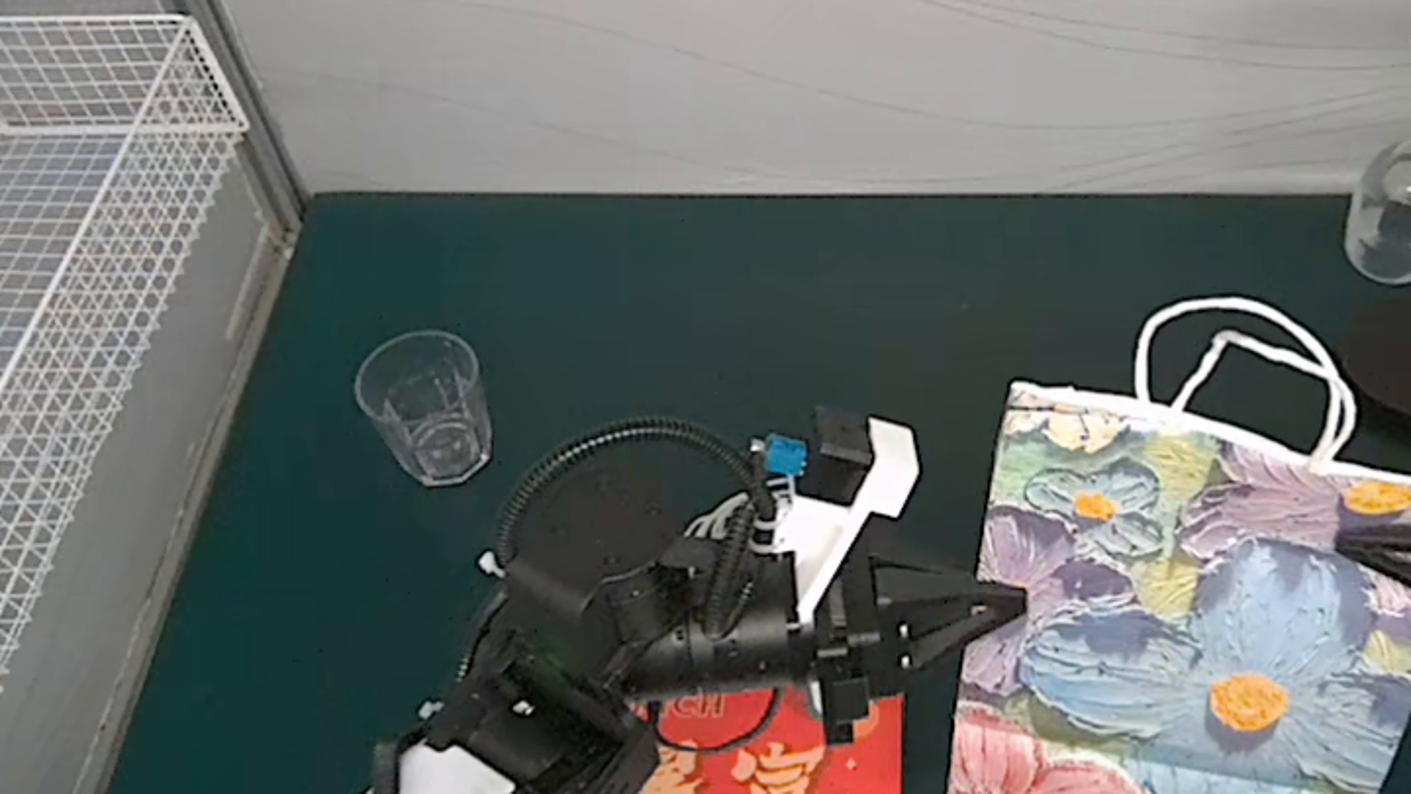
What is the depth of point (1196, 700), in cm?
69.0
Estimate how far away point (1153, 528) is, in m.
0.646
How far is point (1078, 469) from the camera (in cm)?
62.6
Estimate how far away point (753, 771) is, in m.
0.879
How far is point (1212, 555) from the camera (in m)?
0.650
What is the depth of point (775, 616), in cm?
64.1
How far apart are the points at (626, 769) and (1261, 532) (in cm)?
29.3
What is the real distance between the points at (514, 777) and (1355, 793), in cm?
40.2
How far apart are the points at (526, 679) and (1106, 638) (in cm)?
26.7
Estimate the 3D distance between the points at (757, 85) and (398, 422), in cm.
38.9
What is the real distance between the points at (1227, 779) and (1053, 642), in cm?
12.0
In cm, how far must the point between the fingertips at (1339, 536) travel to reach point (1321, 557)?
2.1
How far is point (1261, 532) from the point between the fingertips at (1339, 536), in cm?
3.4
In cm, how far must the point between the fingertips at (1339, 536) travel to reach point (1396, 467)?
4.9
